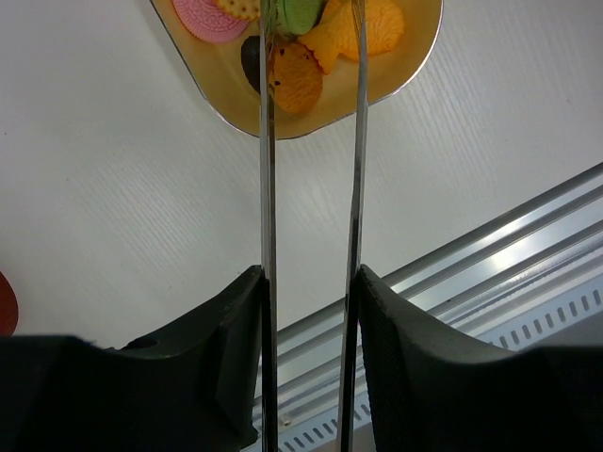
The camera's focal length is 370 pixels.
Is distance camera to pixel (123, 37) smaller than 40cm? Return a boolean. True
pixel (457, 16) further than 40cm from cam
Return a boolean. False
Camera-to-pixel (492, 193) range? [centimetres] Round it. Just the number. 28
